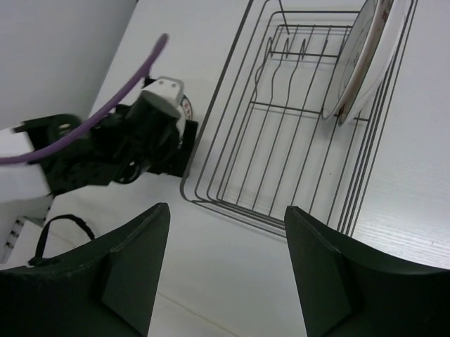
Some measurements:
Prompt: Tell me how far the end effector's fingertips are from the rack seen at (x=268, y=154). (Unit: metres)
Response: ~0.359 metres

